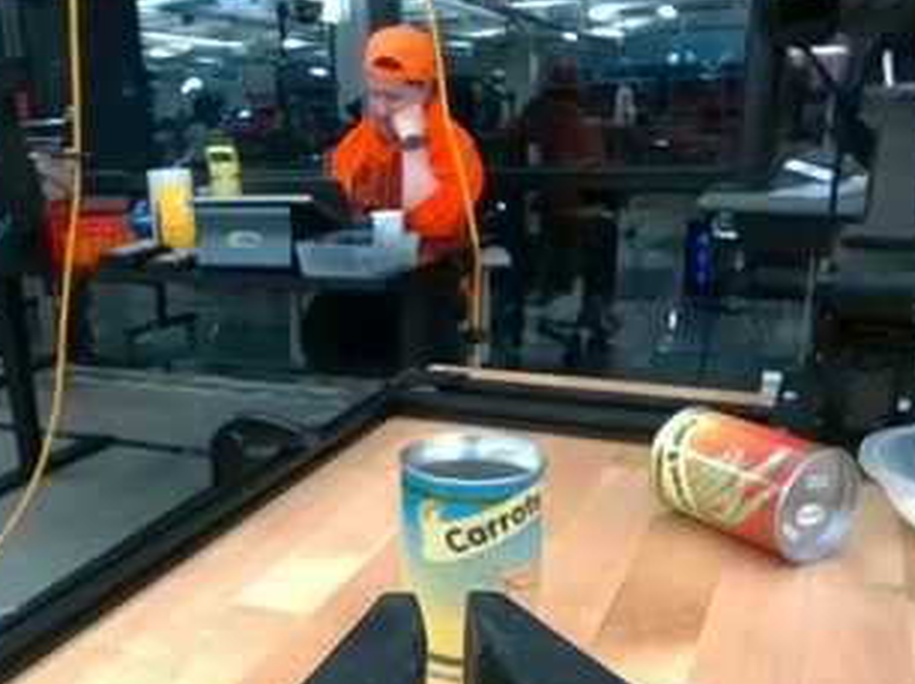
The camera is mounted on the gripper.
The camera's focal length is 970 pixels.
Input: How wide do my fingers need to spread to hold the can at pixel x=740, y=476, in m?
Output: 0.065 metres
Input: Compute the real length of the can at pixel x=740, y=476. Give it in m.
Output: 0.116 metres
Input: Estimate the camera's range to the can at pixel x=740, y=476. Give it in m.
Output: 0.558 metres
